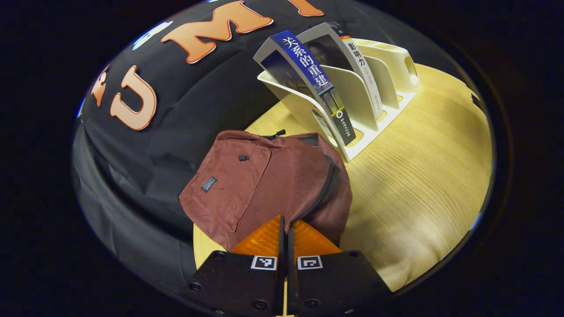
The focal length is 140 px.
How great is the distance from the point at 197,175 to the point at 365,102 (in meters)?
0.441

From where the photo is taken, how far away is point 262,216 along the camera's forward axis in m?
0.211

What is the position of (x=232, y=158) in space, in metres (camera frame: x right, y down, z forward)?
(-0.119, -0.007, 0.330)

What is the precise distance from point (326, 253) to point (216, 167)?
1.127 ft

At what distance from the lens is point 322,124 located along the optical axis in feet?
0.670

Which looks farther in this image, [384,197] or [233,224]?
[233,224]

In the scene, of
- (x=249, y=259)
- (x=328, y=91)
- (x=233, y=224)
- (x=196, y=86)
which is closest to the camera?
(x=249, y=259)

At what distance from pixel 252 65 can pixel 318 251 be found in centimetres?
60.7

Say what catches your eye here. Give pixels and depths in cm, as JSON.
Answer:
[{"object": "bookshelf", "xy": [385, 121], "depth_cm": 20.9}, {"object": "zipper", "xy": [324, 189], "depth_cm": 14.0}, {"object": "schoolbag", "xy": [264, 185], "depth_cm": 25.1}]

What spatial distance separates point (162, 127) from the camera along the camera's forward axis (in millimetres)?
401

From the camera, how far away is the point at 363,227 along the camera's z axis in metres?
0.146

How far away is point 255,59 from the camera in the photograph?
23.4 cm

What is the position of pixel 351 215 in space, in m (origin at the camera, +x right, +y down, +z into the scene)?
(0.098, 0.088, 0.167)

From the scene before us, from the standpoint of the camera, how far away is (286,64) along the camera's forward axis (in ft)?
0.522

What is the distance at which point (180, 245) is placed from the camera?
39.3 cm

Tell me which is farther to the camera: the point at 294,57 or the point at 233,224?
the point at 233,224

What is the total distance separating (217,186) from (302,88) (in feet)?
0.967

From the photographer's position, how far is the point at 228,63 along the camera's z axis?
0.371m
